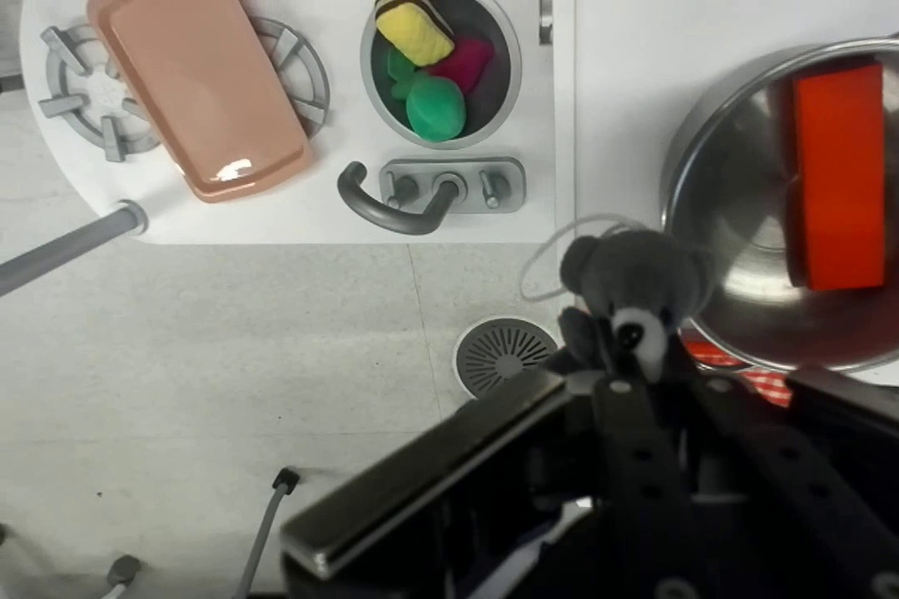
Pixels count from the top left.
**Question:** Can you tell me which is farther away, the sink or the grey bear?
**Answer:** The sink.

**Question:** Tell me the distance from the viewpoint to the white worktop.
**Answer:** 71.1 centimetres.

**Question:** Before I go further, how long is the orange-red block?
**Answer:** 8.6 centimetres.

